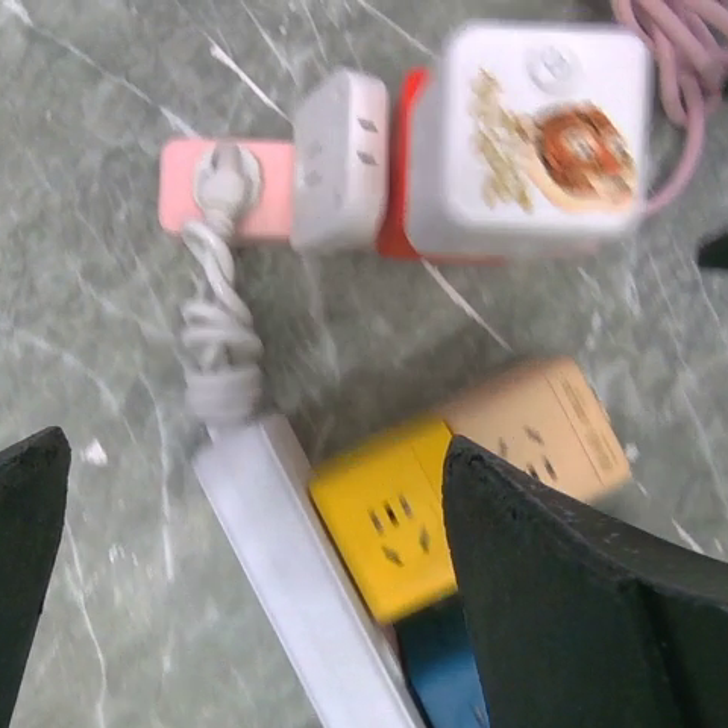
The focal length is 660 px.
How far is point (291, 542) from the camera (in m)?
0.233
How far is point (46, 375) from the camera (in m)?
0.316
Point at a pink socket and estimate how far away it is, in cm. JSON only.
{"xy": [267, 220], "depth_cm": 29.1}
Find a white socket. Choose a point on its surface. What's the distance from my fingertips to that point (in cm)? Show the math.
Where the fingertips would meet: at (255, 445), depth ≈ 14.9 cm
White socket: at (343, 112), depth ≈ 24.4 cm
Ahead = object depth − fingertip depth = 24.4 − 14.9 = 9.5 cm
Right of the fingertips ≈ 2.9 cm
Down from the fingertips ≈ -11.3 cm
Total distance = √(ahead² + right² + down²) = √(9.5² + 2.9² + (-11.3)²) = 15.0 cm
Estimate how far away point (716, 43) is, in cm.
29.6
